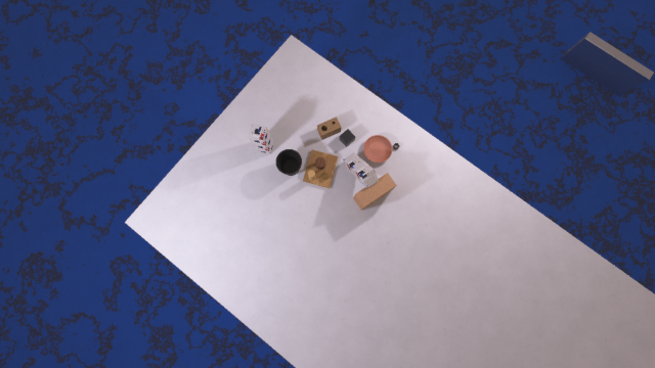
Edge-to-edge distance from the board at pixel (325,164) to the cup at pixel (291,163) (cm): 2.0
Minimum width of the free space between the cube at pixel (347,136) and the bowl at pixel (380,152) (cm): 3.5
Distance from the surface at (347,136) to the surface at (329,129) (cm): 6.5
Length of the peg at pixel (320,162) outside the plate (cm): 3.6
